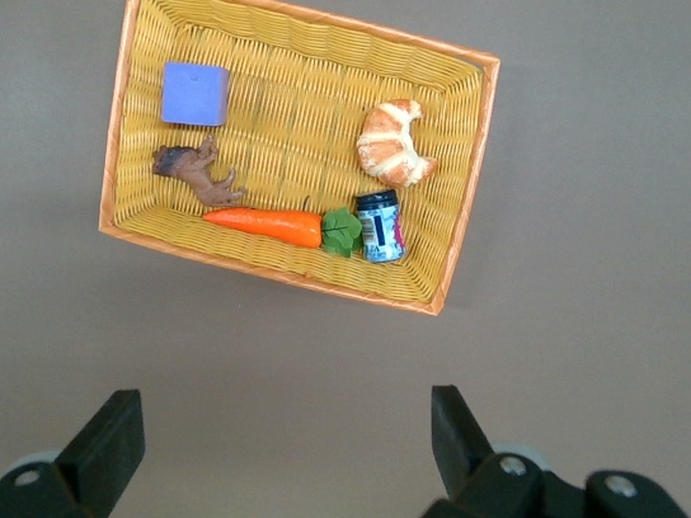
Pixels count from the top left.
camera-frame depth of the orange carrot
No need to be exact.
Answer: approximately 563 mm
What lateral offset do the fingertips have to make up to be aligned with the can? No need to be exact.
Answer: right: 75 mm
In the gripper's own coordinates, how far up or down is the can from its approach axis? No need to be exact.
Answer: up: 21 mm
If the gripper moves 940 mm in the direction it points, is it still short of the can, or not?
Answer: no
